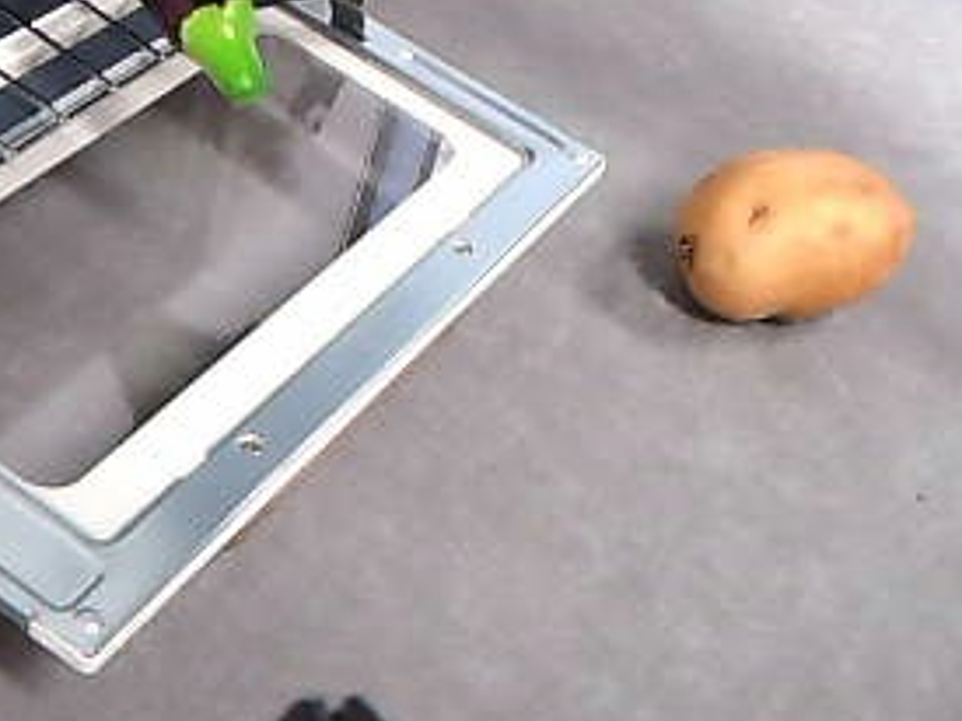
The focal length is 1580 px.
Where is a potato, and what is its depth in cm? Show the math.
Position in the image: (785, 236)
Edge pixels: (675, 240), (912, 226)
Size in the image = sqrt((912 - 675)^2 + (240 - 226)^2) = 237 px
Actual size ≈ 8.7 cm
Depth = focal length * actual size / size in the image = 1580 * 8.7 / 237 = 58.0 cm
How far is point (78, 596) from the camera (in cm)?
39.3
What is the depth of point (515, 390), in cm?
55.1
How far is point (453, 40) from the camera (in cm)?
67.5
